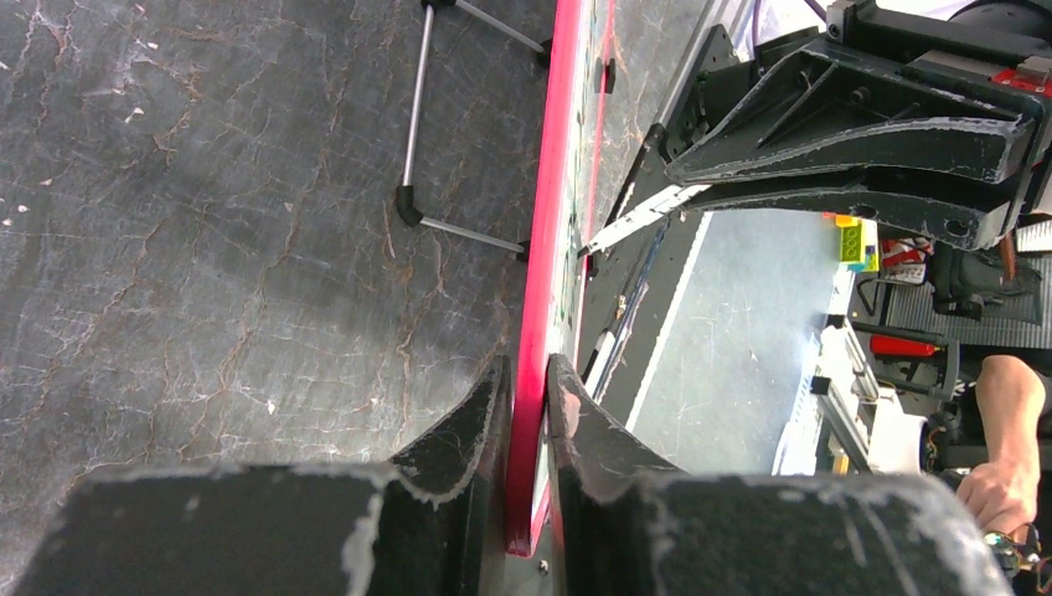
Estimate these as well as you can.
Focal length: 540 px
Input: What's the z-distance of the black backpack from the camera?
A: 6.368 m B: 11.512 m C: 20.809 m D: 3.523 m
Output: D
